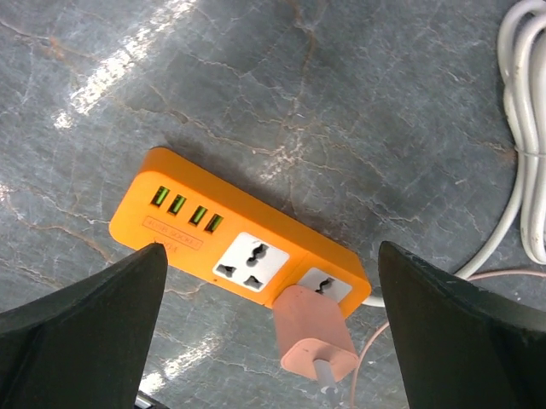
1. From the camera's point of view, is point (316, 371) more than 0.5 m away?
no
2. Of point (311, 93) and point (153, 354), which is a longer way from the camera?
That would be point (153, 354).
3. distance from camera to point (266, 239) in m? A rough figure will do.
I'd say 0.21 m.
